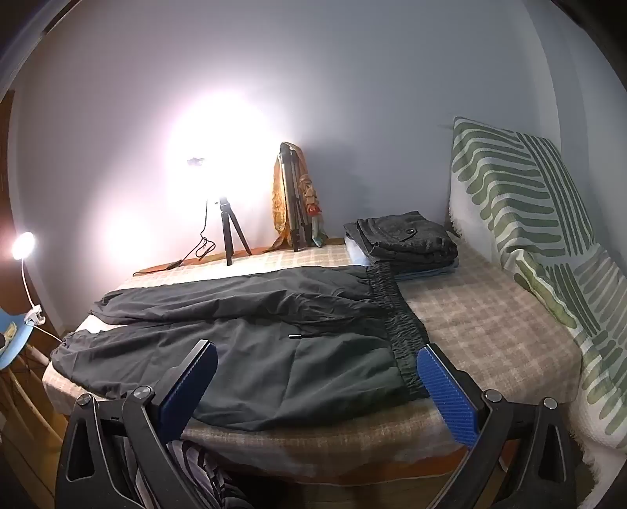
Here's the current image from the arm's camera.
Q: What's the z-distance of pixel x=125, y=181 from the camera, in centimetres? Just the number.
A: 68.7
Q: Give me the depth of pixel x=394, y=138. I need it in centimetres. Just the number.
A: 69.0
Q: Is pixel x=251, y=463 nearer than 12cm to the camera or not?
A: No
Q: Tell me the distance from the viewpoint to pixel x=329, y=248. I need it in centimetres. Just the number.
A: 76.5
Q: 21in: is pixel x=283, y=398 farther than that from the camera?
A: No
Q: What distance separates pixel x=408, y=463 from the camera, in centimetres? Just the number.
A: 21.9
